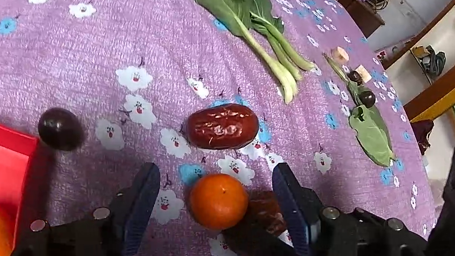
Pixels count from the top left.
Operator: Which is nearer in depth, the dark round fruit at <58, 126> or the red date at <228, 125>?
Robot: the dark round fruit
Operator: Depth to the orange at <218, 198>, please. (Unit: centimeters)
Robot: 11.8 centimeters
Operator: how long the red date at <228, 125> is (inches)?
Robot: 2.0 inches
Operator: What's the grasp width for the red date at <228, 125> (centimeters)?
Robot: 2.8 centimeters
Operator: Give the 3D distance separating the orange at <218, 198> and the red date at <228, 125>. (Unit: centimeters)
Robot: 4.8 centimeters
